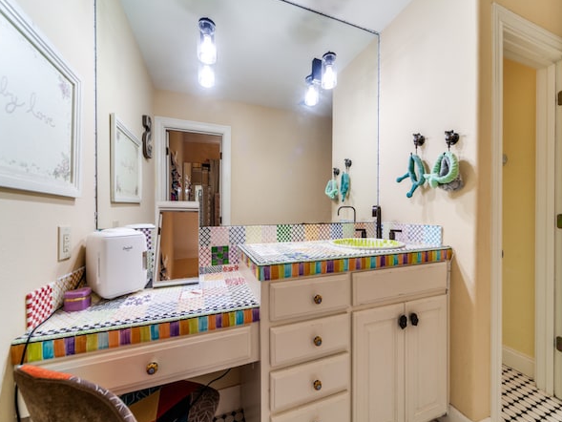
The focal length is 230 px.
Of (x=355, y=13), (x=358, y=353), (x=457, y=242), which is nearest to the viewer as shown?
(x=358, y=353)

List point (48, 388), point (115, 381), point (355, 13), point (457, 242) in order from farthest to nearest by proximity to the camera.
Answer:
point (355, 13) > point (457, 242) > point (115, 381) > point (48, 388)

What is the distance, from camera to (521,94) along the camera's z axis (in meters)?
1.72

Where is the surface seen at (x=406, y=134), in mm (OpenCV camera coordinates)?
(807, -492, 1526)

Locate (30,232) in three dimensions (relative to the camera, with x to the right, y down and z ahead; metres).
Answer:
(-0.71, 0.06, 0.65)

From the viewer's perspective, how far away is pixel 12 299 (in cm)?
60

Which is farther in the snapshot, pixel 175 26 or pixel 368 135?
pixel 368 135

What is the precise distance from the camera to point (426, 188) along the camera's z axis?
1402 mm

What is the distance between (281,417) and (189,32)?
1.88m

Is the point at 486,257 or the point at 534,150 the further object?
the point at 534,150

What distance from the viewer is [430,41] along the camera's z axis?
1.38 m

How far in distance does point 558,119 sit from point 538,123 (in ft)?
0.28

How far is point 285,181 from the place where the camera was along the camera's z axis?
1520 millimetres

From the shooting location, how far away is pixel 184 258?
114 centimetres

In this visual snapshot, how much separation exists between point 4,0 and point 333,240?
1.60 meters

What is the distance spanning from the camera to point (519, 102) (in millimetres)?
1726

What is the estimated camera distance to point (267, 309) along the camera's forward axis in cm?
88

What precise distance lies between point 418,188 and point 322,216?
0.61 m

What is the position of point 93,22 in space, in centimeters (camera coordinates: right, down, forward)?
(-80, -80, 98)

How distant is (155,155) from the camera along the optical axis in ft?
4.02

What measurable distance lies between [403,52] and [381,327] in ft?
5.47

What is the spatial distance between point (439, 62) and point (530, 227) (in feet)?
4.29

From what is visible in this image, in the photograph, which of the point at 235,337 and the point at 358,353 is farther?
the point at 358,353
